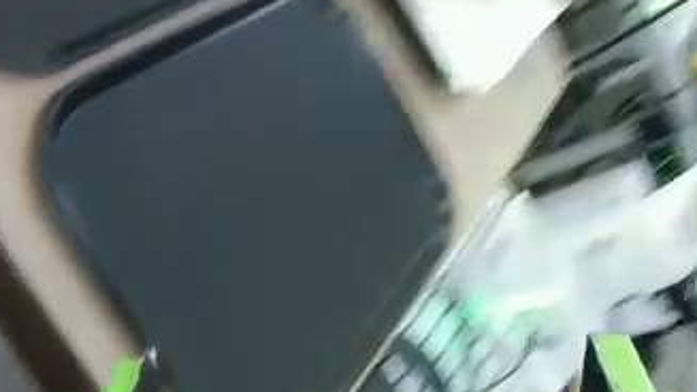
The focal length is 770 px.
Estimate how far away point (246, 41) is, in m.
0.57
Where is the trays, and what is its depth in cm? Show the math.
Pixel: (241, 209)
Endpoints: (160, 47), (357, 376)
Apparent span = sqrt((357 - 160)^2 + (376 - 47)^2) = 383 px
Physical span ≈ 26.7 cm
Distance = focal length * physical span / apparent span = 770 * 26.7 / 383 = 53.7 cm
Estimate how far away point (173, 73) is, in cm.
51.0
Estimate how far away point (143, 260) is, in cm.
44.2
